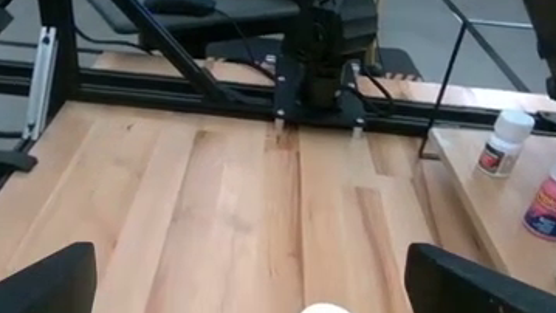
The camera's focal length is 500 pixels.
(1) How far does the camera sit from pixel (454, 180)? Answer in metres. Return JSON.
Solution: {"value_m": 0.586}
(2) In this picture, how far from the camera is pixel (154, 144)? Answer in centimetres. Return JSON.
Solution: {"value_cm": 63.5}
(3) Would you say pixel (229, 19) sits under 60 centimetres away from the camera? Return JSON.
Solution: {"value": false}
